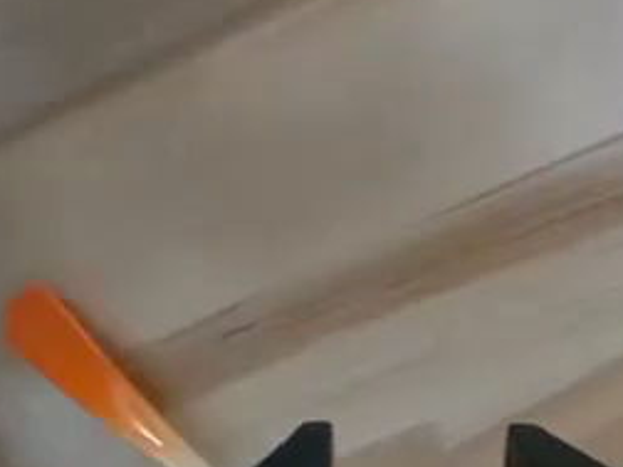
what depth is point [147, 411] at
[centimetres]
18.6 cm
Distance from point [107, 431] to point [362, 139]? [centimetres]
9.2 cm
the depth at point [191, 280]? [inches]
7.3 in
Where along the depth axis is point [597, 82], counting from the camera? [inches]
6.7 in
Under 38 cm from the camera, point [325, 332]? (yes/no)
Yes
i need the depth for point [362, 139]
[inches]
6.9 in
